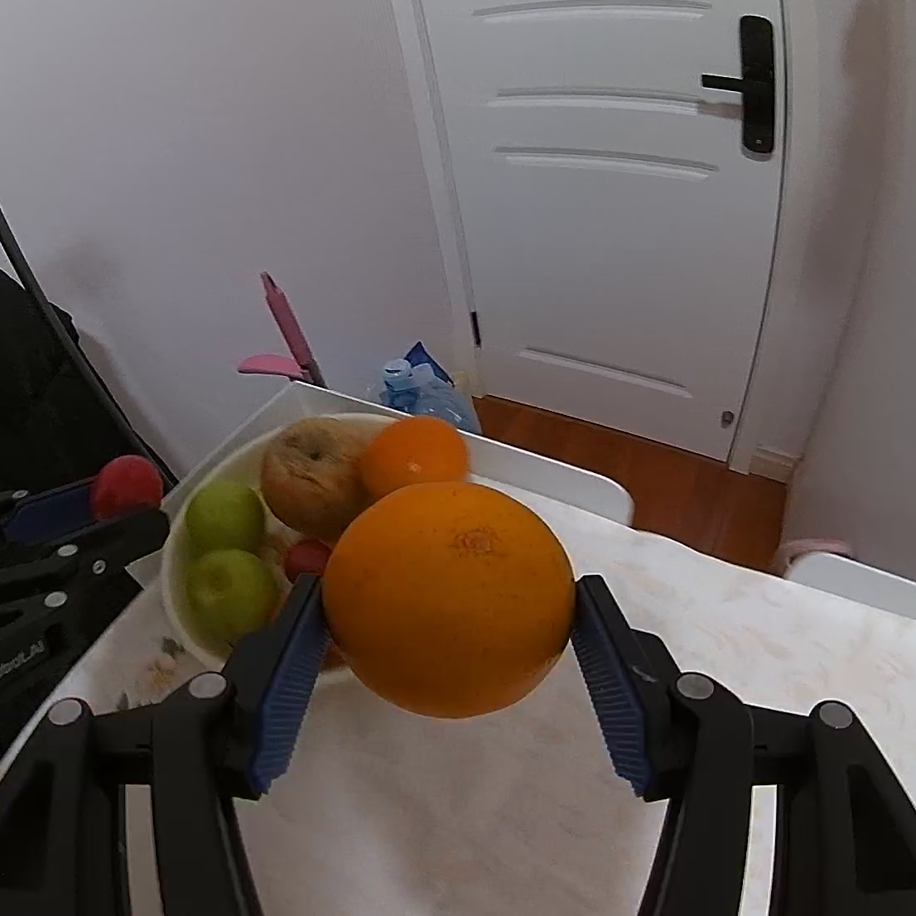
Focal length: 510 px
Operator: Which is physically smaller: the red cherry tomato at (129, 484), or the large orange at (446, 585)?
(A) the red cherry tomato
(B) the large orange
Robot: (A)
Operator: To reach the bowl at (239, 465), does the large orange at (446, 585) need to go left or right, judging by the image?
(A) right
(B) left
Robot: (B)
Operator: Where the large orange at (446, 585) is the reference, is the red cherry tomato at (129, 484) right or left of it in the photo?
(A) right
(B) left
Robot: (B)
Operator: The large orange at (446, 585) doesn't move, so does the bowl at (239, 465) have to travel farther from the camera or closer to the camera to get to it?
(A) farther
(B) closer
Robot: (B)
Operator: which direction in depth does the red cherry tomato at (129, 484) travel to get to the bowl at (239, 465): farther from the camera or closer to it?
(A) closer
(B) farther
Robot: (B)
